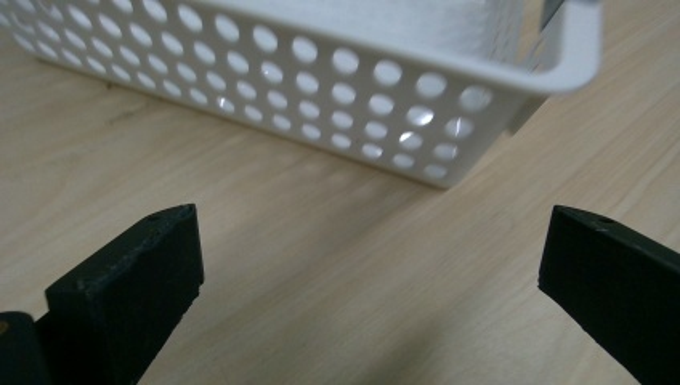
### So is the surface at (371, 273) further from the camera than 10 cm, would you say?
yes

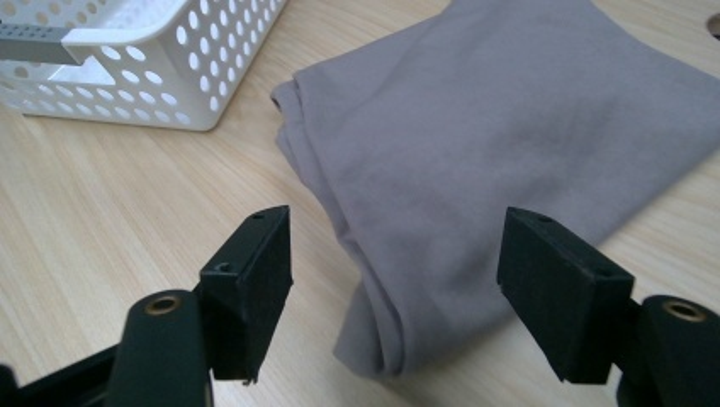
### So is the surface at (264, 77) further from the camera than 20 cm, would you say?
yes

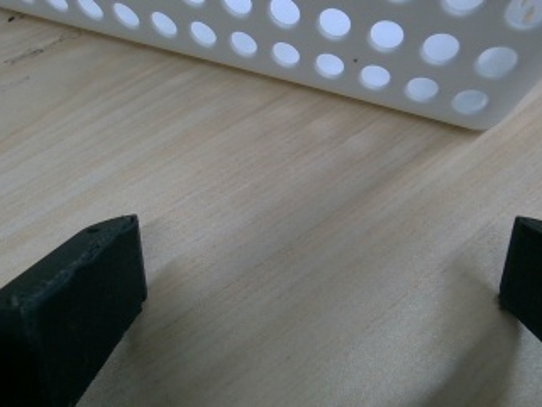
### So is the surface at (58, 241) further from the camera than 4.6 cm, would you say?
yes

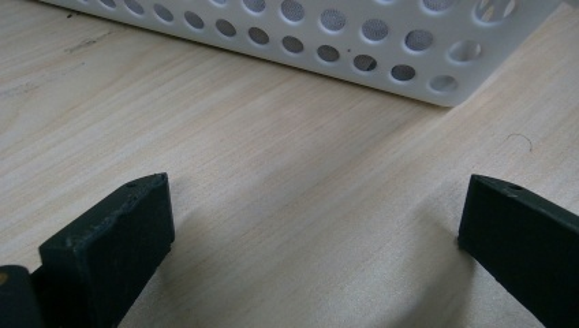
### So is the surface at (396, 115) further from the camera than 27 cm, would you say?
no

